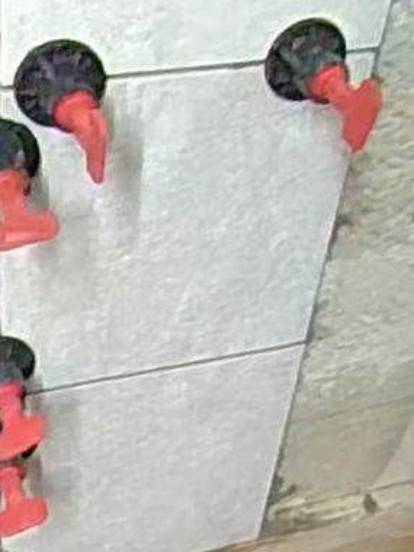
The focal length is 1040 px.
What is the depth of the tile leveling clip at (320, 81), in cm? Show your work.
Opposite edges: (274, 38), (379, 115)
Physical size ~ 4.6 cm
Size in the image = sqrt((379 - 274)**2 + (115 - 38)**2) = 130 px
Depth = focal length * physical size / size in the image = 1040 * 4.6 / 130 = 36.8 cm
